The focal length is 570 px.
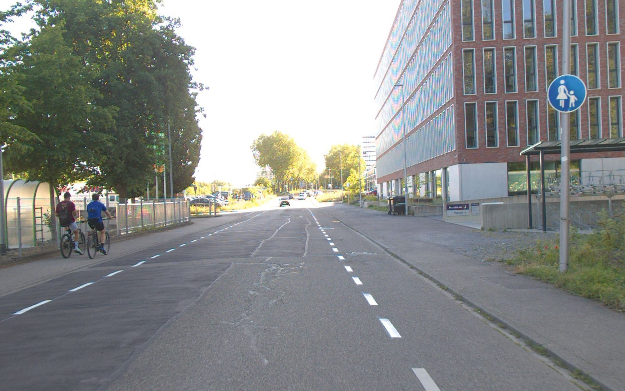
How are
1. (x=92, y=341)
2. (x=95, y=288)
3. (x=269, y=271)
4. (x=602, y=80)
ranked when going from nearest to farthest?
(x=92, y=341) → (x=95, y=288) → (x=269, y=271) → (x=602, y=80)

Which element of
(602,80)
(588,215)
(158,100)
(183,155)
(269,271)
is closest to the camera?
(269,271)

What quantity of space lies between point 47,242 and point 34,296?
32.4ft

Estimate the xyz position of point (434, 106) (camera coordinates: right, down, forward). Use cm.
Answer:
(966, -667, 4534)

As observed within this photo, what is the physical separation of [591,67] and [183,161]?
114 ft

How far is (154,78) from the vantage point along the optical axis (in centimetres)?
2604

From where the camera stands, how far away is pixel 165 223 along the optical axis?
1307 inches

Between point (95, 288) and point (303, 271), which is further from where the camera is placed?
point (303, 271)

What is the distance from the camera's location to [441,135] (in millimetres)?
43502

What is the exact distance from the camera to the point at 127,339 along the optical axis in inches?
244

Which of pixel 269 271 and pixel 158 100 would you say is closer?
pixel 269 271

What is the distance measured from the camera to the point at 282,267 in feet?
41.6

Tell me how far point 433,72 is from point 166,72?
2633cm

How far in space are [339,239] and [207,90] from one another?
12.9 metres

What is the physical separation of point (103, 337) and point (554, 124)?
3730cm

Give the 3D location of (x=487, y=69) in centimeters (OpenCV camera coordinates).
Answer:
(1378, -943, 4527)

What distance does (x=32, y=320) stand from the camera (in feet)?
25.6

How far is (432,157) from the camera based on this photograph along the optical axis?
157ft

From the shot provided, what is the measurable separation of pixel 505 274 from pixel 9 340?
8177mm

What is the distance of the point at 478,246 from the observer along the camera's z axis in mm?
16082

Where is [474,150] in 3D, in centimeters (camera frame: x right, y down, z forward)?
(1077, -286, 3814)

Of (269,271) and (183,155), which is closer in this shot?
(269,271)

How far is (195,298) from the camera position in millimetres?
8651
